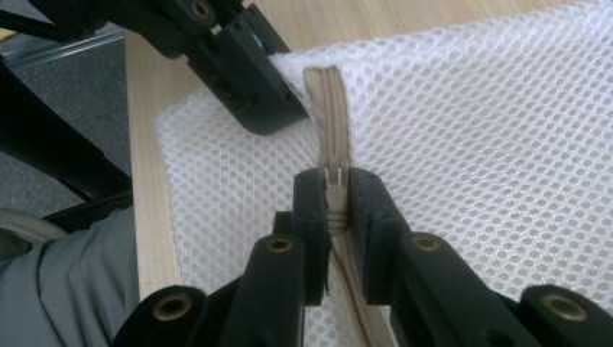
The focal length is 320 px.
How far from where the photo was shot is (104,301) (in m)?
0.19

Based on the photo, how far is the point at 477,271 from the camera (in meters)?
0.12

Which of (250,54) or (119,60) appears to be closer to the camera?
(250,54)

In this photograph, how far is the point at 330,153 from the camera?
0.10 metres

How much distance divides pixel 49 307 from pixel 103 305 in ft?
0.12

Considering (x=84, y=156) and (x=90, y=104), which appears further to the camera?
(x=90, y=104)

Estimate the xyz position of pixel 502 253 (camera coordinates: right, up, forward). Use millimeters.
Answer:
(75, -31, 118)

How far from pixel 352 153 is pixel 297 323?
7.9 cm

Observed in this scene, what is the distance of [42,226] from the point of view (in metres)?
0.29

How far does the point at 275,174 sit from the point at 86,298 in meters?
0.16

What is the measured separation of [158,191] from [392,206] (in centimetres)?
11.8

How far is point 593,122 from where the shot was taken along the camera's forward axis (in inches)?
5.04

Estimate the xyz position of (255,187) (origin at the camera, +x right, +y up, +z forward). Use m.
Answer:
(-0.020, -0.005, 0.122)

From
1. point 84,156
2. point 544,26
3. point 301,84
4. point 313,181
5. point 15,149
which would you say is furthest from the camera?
point 84,156

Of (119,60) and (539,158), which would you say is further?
(119,60)

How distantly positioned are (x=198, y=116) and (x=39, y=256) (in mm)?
187

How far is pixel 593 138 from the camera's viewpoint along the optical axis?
0.13 meters

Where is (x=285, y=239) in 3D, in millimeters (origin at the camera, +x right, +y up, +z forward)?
(-4, -14, 67)

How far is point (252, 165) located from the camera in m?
0.12

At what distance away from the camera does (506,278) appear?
11.6cm

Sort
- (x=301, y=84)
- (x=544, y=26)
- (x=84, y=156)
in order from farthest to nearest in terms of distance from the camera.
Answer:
1. (x=84, y=156)
2. (x=544, y=26)
3. (x=301, y=84)

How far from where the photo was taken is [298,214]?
0.07m
